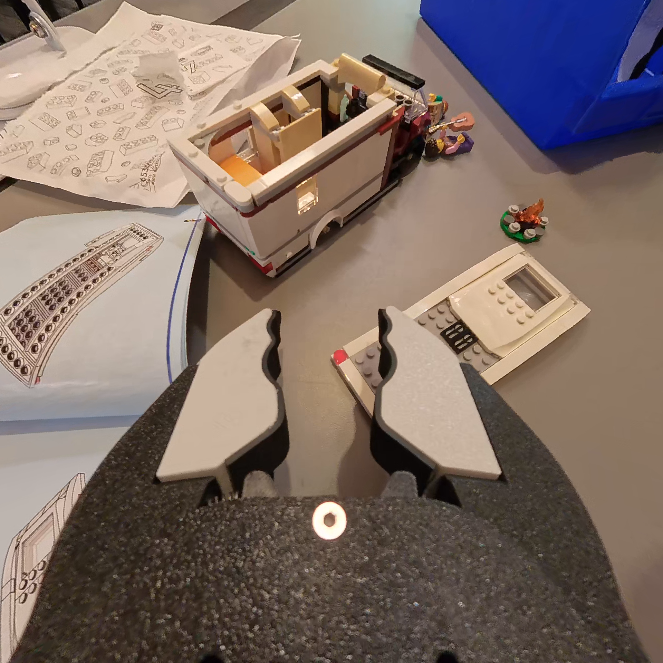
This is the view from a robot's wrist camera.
How far off is the surface at x=635, y=328 from whoever took this picture? Answer in a sentence.
Its depth is about 18.2cm.
Taking the surface at x=393, y=108 as the reference, how far behind it is the surface at x=487, y=131 in depth? Tell me briefly.
Estimated 9.9cm.
Find the distance between the surface at x=131, y=384 and the camera. Answer in a sentence.
The camera is 12.6cm from the surface at x=131, y=384.
From the camera, how far is the surface at x=315, y=413? Answer in a sentence.
Its depth is about 15.8cm.
Along the viewing direction, how far away is the surface at x=14, y=282? Answer in a sentence.
I'd estimate 13.8cm.
